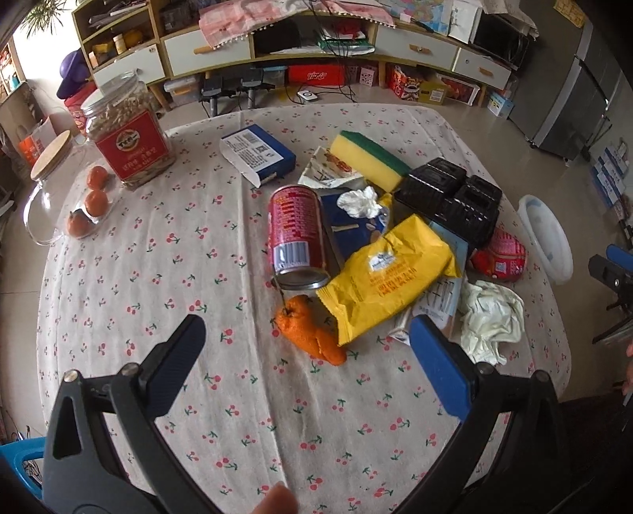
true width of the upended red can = 4.5 cm.
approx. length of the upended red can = 9.4 cm.
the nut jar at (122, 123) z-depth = 19.5 cm.
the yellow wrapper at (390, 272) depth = 19.2 cm.
